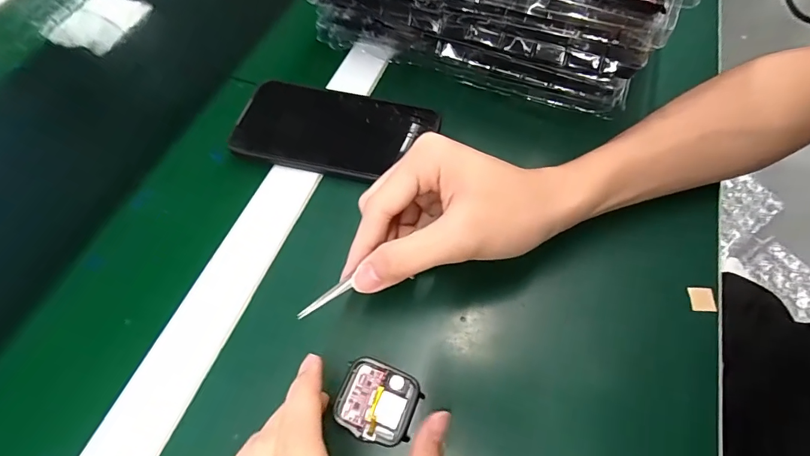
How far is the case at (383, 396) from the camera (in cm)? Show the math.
Opposite edges: (340, 388), (412, 418)
Real size ≈ 4.6 cm
Apparent size = sqrt((412 - 340)^2 + (418 - 388)^2) = 78 px
Focal length ≈ 420 px
Distance = focal length * real size / apparent size = 420 * 4.6 / 78 = 24.8 cm
